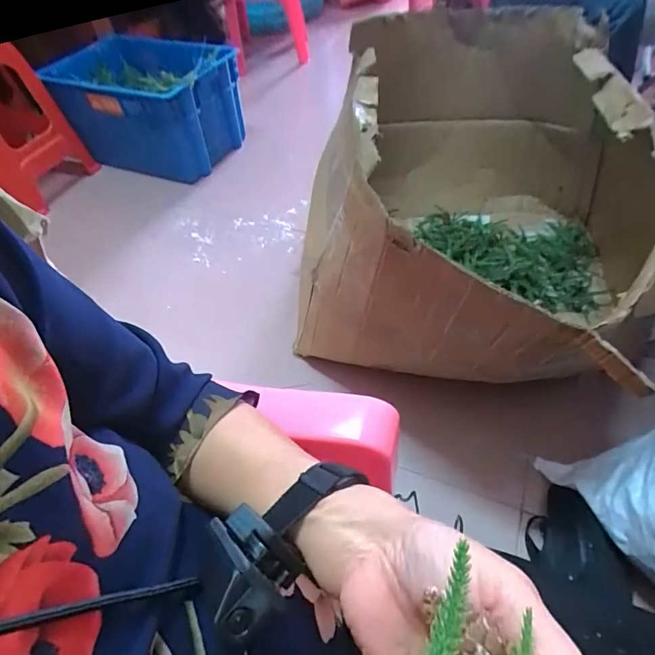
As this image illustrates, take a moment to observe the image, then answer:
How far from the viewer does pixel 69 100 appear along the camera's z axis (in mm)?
1364

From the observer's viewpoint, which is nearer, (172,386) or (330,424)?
(172,386)

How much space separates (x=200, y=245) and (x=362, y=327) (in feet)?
2.451

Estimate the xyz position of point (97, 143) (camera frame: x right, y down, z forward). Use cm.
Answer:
(-75.3, -60.3, 146.1)

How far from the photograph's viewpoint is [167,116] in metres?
1.306

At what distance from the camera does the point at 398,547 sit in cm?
20.2

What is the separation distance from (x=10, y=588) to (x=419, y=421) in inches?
42.30

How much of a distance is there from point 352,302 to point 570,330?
1.119 feet

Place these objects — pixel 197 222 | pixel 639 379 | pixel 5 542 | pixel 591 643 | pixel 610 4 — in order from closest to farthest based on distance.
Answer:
pixel 5 542 → pixel 591 643 → pixel 639 379 → pixel 610 4 → pixel 197 222

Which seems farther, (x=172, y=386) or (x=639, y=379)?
(x=639, y=379)

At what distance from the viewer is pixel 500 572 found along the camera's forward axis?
6.83 inches

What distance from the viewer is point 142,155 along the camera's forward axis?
1.458 meters

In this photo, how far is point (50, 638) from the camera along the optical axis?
185 mm

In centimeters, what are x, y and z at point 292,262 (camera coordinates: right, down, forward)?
(-9.5, -17.7, 122.3)

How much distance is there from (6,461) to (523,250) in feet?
3.738

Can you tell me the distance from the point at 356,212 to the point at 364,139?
17.9 cm

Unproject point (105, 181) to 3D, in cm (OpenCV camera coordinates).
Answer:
(-75.6, -49.8, 152.6)

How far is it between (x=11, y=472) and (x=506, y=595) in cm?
20.5

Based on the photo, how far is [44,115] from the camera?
137.6cm

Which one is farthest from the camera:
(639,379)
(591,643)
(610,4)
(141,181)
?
(141,181)

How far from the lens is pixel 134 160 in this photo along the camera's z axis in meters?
1.474

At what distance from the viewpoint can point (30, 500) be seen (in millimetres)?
189

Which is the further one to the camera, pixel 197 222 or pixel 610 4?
pixel 197 222
